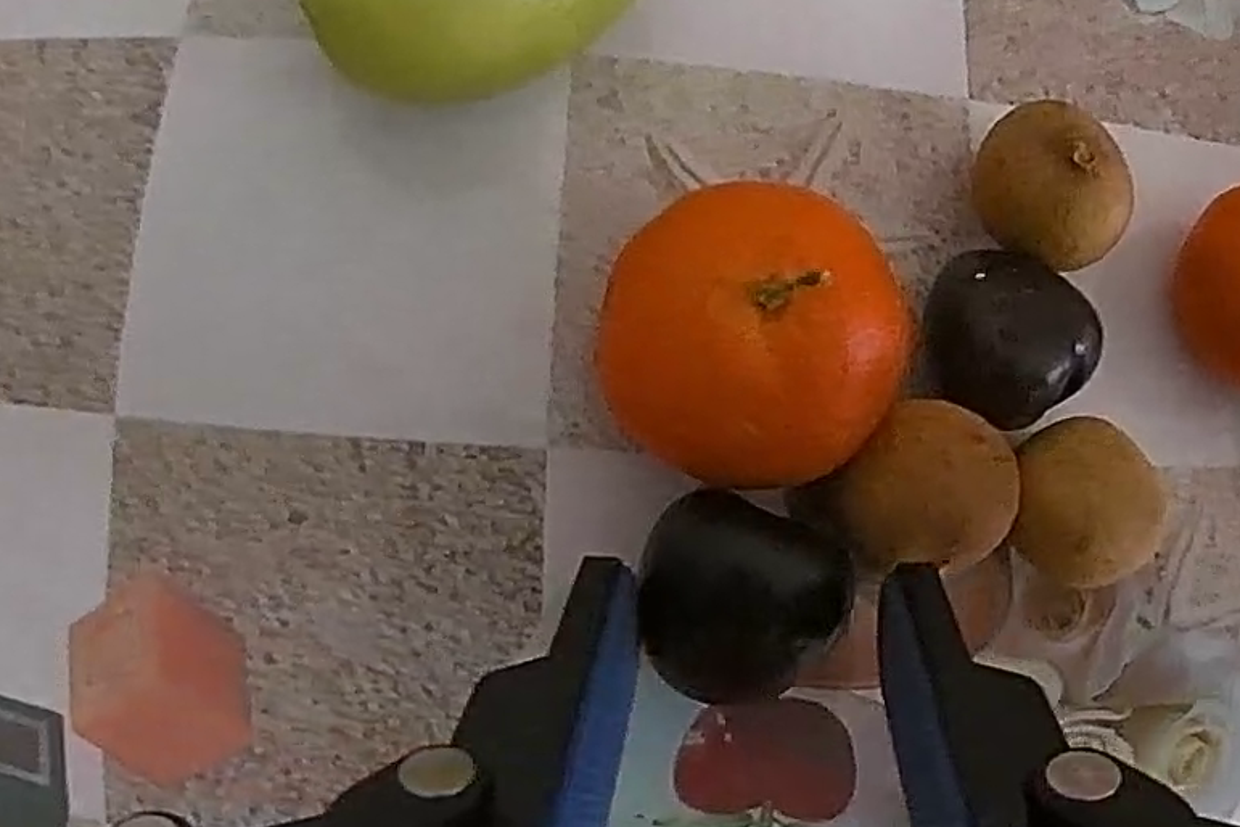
If air were blown at the brown longan from the photo's middle outward, which way would the brown longan be pushed, right or left? -> right
After turning the picture upside down, would the brown longan end up nearer the top edge than the dark plum? -> no
If a waterline drawn on the image rose steadily from its bottom edge, which of the brown longan or the dark plum would it reach first? -> the dark plum
